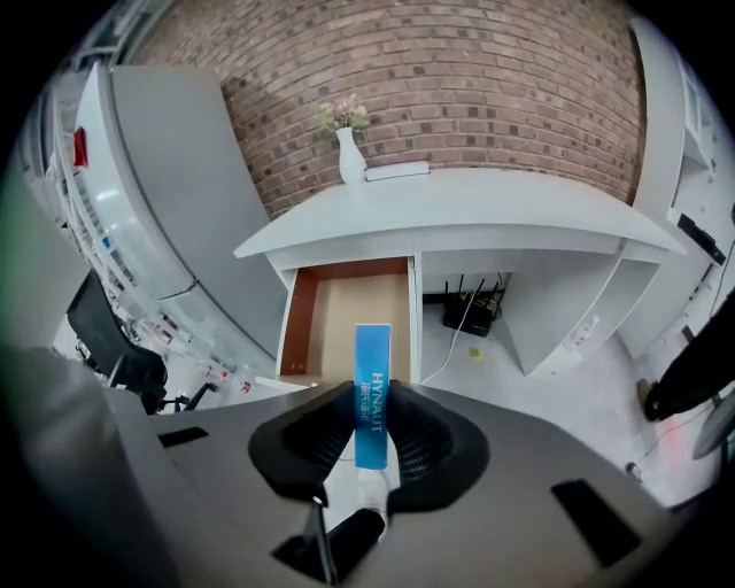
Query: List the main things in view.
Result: In view are a gripper, a blue box, a white desk with an open drawer, a white vase of flowers, a white object lying beside the vase, a black router, a tall grey and white appliance, a black chair and part of a person.
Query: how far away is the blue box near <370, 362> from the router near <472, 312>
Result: 1.065 metres
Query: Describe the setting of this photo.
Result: It is an indoor room with a brick-patterned wall and a pale floor.
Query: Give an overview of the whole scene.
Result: A black-fingered gripper holds a slim blue box in front of a white desk with an open, empty-looking drawer. A vase of flowers stands on the desk against a brick-patterned wall, and a black device with antennas sits beneath it. A tall grey and white cabinet-like appliance is on the left, and part of a person in dark clothing shows at the right edge.
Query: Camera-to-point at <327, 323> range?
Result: 0.485 metres
